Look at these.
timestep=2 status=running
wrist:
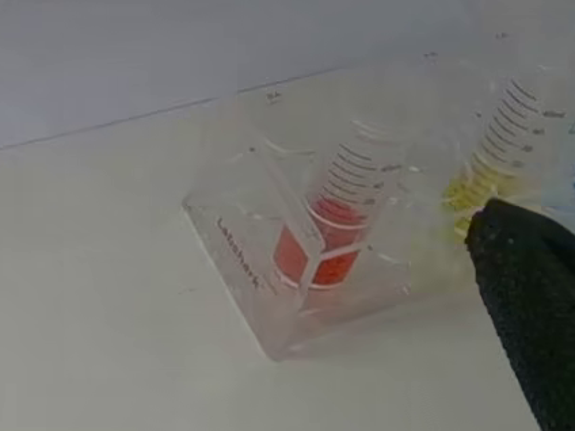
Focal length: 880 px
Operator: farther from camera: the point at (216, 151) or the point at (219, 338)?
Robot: the point at (216, 151)
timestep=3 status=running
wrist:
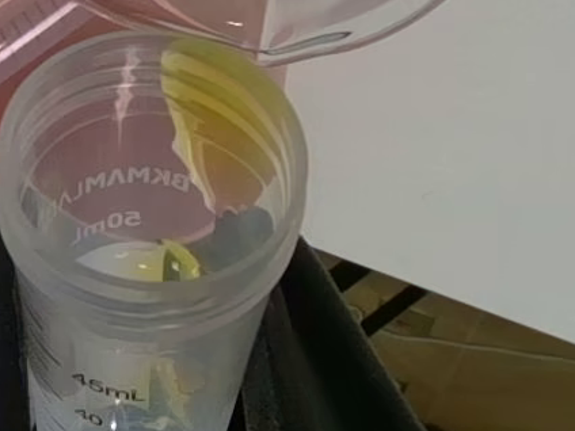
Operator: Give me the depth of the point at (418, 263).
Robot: about 37.7 centimetres
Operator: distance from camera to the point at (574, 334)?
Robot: about 37.6 centimetres
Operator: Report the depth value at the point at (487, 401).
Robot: about 231.3 centimetres
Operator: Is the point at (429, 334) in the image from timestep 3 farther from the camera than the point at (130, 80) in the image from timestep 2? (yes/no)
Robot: yes
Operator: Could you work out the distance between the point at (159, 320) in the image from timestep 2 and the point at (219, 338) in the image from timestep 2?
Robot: about 2.6 centimetres
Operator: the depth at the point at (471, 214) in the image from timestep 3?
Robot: about 33.5 centimetres
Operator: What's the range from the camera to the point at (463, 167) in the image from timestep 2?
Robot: about 37.9 centimetres
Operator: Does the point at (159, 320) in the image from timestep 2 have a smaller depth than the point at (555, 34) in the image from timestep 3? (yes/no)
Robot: no
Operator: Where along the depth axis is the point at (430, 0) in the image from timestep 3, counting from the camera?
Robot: about 26.0 centimetres
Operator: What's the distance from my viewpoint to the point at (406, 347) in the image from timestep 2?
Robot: about 39.2 centimetres
